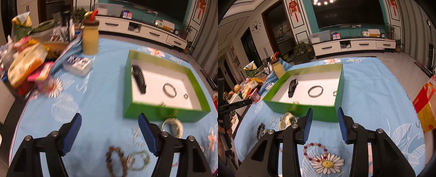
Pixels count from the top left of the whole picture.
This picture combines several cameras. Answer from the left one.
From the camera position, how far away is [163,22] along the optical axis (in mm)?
1557

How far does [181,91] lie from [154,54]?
0.841 ft

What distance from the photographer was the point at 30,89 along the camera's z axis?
0.776 feet

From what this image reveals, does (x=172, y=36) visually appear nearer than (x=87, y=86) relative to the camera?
No

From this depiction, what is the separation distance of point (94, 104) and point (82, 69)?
107 millimetres

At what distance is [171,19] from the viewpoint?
4.790ft

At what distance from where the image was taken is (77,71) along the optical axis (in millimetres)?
290

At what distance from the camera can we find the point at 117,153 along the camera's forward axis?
172mm

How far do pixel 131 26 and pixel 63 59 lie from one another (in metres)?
1.764

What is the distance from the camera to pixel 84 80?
0.289m

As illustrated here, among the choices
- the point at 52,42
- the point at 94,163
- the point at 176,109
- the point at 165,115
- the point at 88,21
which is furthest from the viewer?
the point at 52,42

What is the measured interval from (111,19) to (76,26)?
1.381m

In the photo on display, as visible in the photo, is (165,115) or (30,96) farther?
(30,96)

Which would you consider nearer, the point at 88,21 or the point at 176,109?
the point at 176,109

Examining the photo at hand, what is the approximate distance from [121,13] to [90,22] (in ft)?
5.401

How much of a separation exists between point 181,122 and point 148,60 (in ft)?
0.773

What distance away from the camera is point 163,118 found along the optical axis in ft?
0.690

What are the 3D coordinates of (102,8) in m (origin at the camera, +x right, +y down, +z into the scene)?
(-0.119, -1.358, 1.285)

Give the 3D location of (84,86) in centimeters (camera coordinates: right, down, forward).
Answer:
(-6.8, -0.5, 27.6)

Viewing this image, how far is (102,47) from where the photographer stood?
440mm

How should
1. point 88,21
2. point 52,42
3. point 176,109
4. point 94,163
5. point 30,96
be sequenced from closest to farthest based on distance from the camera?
point 94,163 → point 176,109 → point 30,96 → point 88,21 → point 52,42

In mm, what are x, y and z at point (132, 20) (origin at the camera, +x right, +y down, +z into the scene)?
(416, -1221, 1424)

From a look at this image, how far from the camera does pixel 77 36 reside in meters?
0.320
